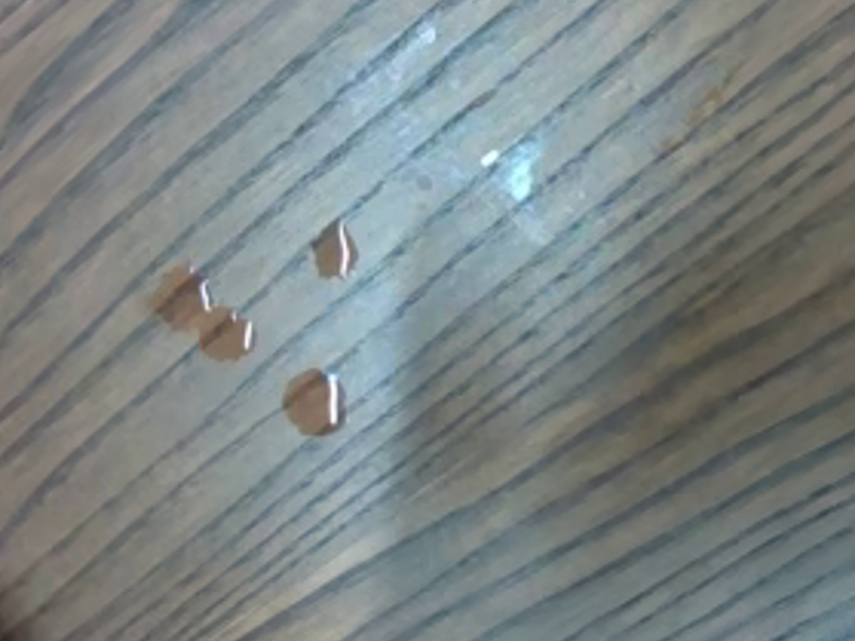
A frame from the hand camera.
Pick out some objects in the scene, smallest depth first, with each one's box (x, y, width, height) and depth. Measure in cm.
water droplet: [313, 218, 46, 61]; 20.0 cm
water droplet: [150, 264, 61, 67]; 20.5 cm
water droplet: [199, 307, 55, 55]; 20.5 cm
water droplet: [285, 368, 61, 68]; 20.5 cm

